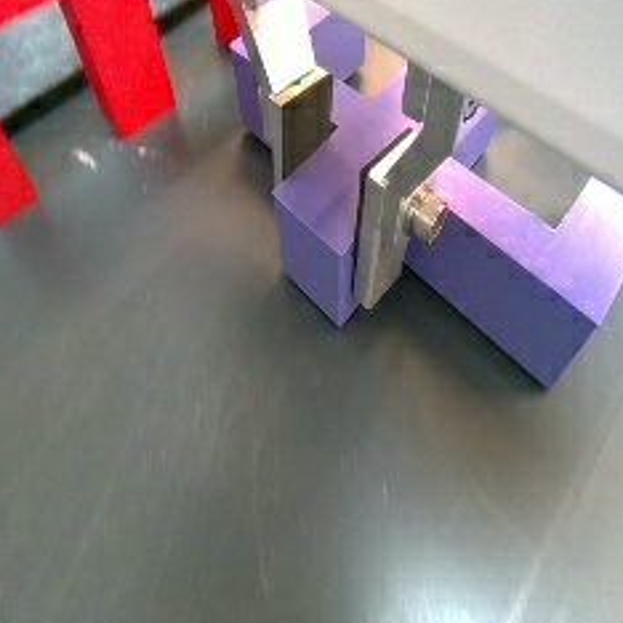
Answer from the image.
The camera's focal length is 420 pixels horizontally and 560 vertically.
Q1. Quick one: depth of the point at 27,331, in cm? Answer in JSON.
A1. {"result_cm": 15.5}

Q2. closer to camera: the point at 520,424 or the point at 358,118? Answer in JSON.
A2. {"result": "point at 520,424"}

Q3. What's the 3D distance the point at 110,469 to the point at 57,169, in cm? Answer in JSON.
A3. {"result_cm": 12.3}

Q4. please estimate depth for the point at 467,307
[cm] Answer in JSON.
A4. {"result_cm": 14.7}

